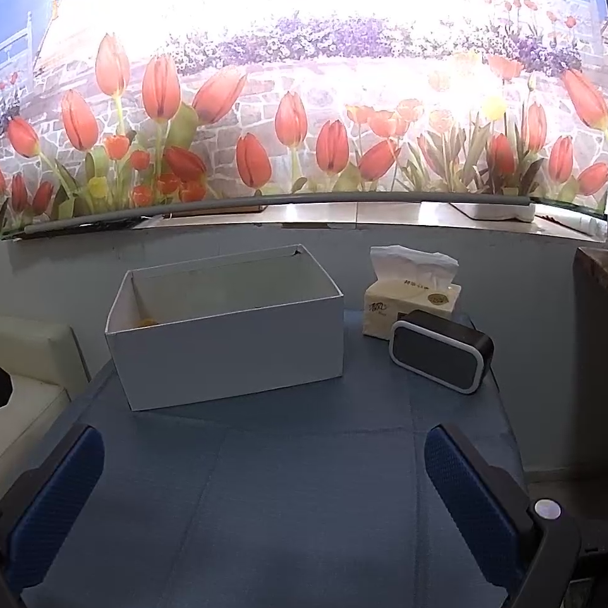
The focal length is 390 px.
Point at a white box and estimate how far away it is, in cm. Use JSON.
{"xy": [247, 322], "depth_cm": 44.2}
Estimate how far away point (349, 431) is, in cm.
41.5
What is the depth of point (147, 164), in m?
0.693
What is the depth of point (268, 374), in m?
0.482
